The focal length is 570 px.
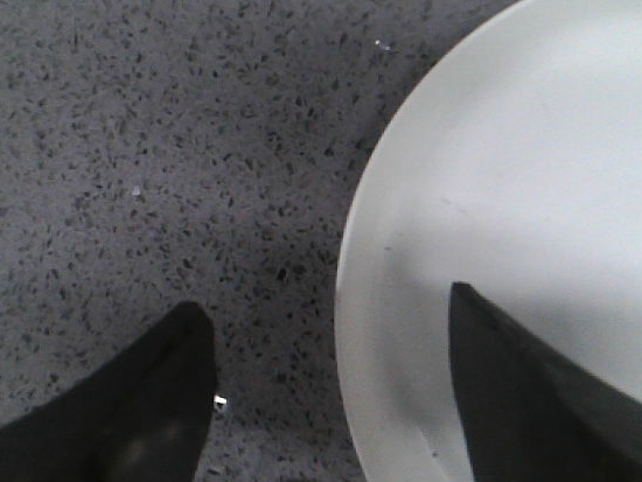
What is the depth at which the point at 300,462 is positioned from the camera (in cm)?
16.2

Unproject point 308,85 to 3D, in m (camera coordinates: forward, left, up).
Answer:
(0.166, 0.004, 0.046)

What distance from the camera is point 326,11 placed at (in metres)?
0.166

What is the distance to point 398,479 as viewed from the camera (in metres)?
0.145

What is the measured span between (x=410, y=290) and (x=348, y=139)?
4.7cm

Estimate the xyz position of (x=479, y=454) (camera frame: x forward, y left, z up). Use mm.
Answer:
(106, -29, -38)

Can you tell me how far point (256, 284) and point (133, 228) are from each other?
3.9cm

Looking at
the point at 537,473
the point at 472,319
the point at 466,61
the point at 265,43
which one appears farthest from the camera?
the point at 265,43

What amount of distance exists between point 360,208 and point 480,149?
0.041 metres

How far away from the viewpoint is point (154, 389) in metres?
0.089

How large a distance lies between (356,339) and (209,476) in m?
0.056

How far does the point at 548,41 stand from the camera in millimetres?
151

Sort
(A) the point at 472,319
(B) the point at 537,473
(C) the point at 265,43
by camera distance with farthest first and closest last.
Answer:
(C) the point at 265,43 → (A) the point at 472,319 → (B) the point at 537,473

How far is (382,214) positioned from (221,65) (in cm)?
6.6

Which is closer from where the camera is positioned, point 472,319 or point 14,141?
point 472,319

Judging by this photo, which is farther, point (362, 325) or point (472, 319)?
point (362, 325)

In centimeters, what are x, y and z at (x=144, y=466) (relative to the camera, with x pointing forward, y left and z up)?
(8.4, 2.5, -3.2)

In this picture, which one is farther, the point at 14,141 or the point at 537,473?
the point at 14,141

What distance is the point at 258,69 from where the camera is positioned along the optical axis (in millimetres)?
167

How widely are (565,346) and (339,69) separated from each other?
100 millimetres

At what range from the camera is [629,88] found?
157 millimetres

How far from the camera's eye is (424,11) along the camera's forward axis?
0.165 metres

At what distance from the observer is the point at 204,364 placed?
111mm
